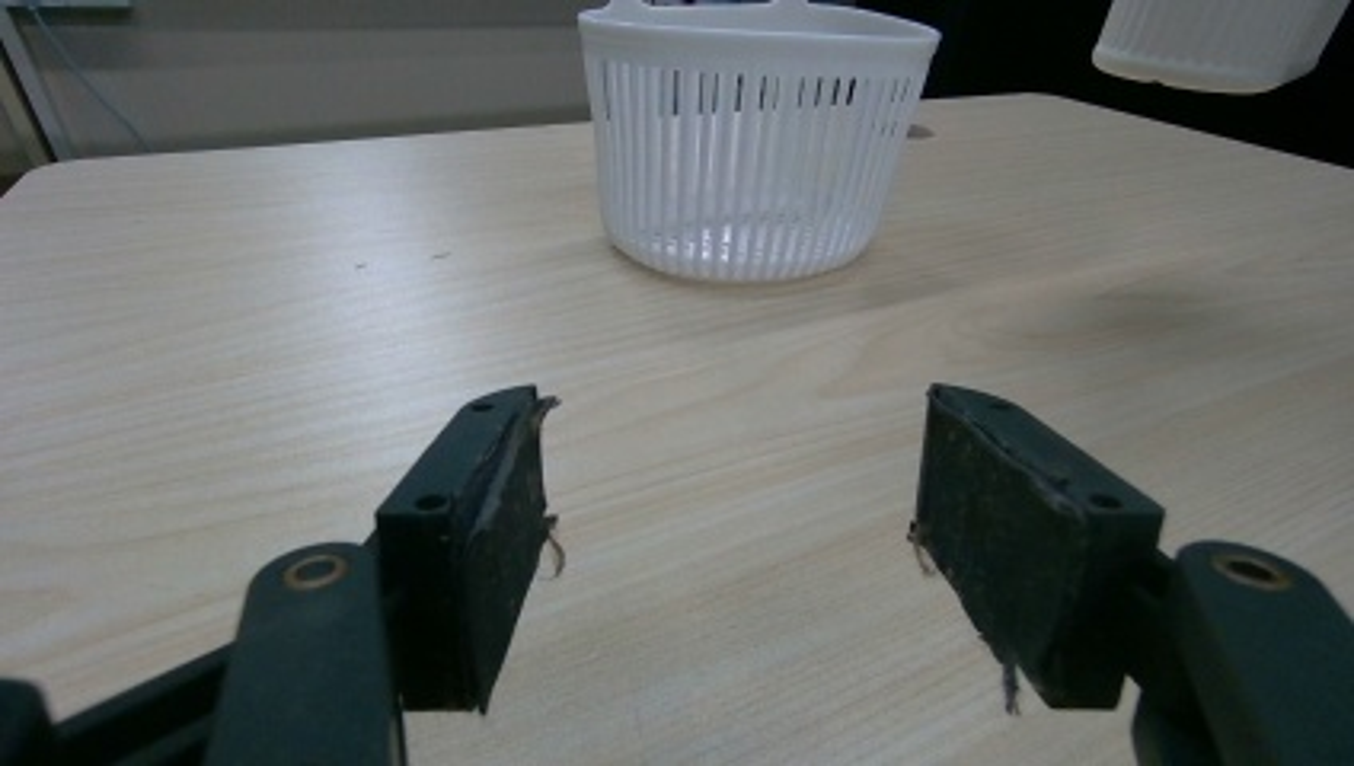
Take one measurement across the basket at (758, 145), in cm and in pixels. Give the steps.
True span ≈ 12.4 cm
Opposite edges: (595, 140), (902, 140)
Span in the image = 902 - 595 = 307 px
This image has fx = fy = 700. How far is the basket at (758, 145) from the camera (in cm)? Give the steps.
Distance from the camera = focal length × true span / span in the image = 700 × 12.4 / 307 = 28.3 cm
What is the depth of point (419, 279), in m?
0.28
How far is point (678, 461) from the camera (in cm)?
19.4
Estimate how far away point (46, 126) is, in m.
1.23
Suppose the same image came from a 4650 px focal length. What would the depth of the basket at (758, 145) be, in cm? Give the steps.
Distance from the camera = focal length × true span / span in the image = 4650 × 12.4 / 307 = 187.8 cm
